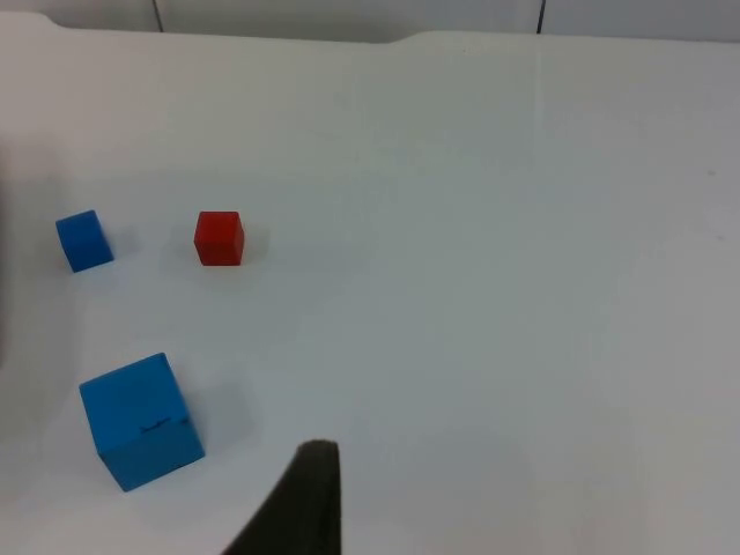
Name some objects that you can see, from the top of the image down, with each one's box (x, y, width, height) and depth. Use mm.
small blue cube: [56, 210, 57, 63]; 508 mm
red cube: [194, 212, 51, 54]; 503 mm
small blue cube: [80, 354, 125, 137]; 381 mm

